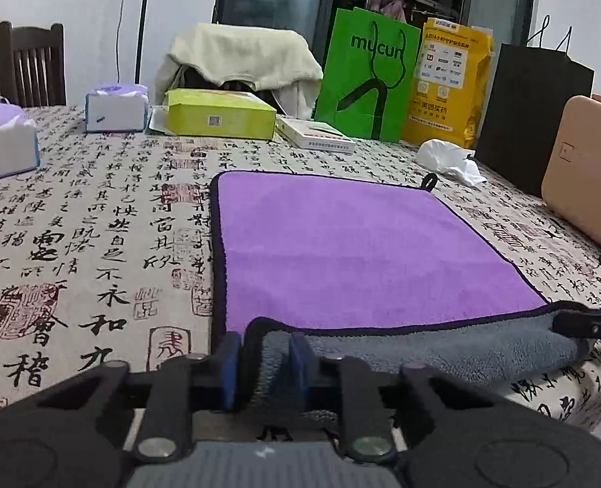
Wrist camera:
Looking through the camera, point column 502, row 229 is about 44.5 cm away.
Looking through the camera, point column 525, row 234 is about 45.1 cm away.
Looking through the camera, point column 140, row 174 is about 37.4 cm away.
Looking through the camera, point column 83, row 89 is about 131.4 cm away.
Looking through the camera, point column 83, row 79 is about 130.3 cm away.
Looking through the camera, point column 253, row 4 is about 187.5 cm away.
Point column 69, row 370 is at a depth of 14.7 cm.
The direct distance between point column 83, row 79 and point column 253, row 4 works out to 114.7 cm.
